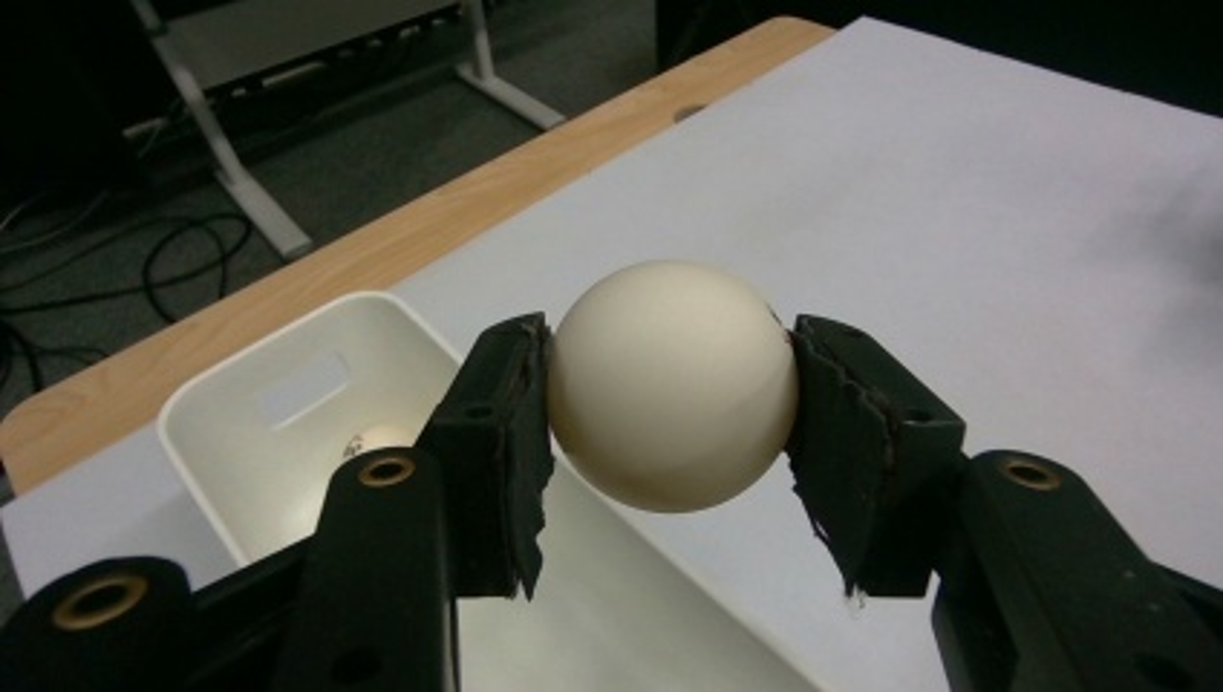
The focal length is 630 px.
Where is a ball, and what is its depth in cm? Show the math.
Location: (673, 370)
Edge pixels: (549, 386), (797, 386)
Apparent size = 797 − 549 = 248 px
Real size ≈ 3.8 cm
Distance from the camera = focal length × real size ÷ apparent size = 630 × 3.8 ÷ 248 = 9.7 cm
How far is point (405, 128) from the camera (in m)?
1.73
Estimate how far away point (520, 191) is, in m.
0.50
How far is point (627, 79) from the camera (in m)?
1.87
